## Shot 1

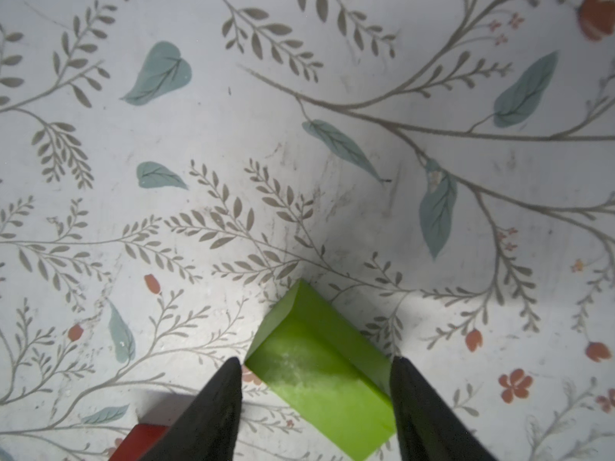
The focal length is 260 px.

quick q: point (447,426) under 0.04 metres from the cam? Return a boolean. False
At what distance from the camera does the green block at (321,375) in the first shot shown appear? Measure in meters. Around 0.093 metres.
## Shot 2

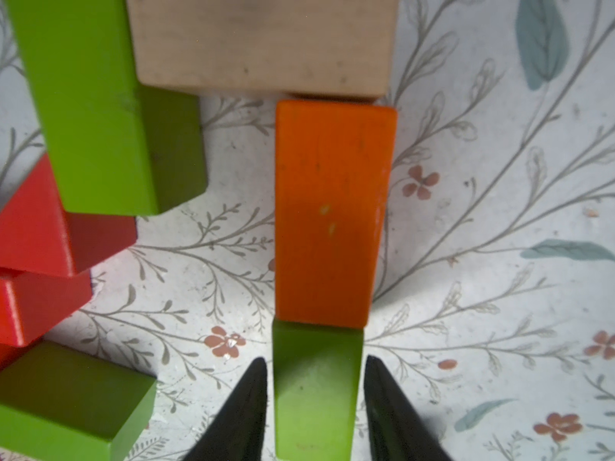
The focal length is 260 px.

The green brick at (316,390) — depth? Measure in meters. Depth: 0.089 metres.
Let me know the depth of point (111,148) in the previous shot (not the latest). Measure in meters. Estimated at 0.119 metres.
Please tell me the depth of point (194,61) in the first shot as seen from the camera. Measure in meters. The camera is 0.109 metres from point (194,61) in the first shot.
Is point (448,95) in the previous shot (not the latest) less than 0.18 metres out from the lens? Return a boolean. True
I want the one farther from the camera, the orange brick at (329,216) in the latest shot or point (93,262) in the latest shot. Probably point (93,262) in the latest shot.
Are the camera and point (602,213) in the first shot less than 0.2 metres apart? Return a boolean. True
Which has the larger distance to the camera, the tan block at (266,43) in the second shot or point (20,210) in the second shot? Farther: point (20,210) in the second shot
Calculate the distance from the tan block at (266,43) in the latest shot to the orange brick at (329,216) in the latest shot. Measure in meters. That's roughly 0.040 metres.
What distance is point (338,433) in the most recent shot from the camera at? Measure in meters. That's 0.095 metres.
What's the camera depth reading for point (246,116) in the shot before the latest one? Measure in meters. Somewhere near 0.111 metres.
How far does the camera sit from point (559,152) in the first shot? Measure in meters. The camera is 0.102 metres from point (559,152) in the first shot.
